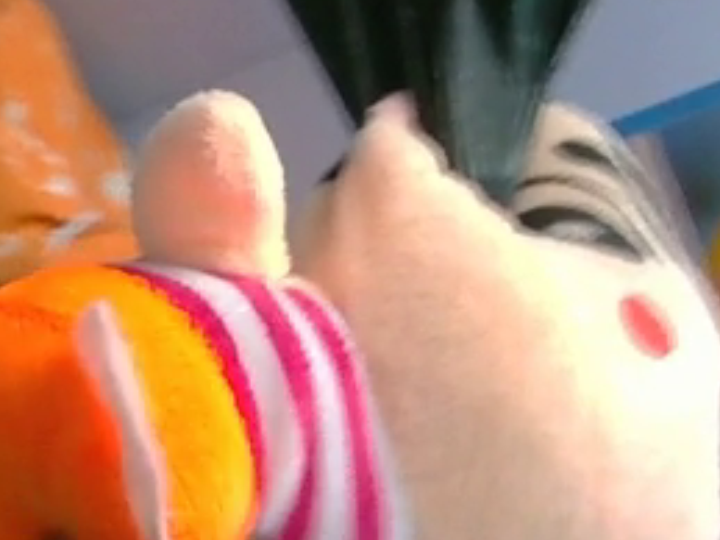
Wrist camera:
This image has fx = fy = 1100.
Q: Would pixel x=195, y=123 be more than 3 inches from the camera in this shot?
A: yes
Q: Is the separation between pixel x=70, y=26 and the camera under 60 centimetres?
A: no
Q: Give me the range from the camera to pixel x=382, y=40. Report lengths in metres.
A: 0.214 metres
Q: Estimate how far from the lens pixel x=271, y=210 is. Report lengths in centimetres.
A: 15.6 centimetres
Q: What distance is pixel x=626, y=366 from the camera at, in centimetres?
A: 17.5 centimetres
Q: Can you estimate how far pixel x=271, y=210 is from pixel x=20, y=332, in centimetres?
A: 4.3 centimetres
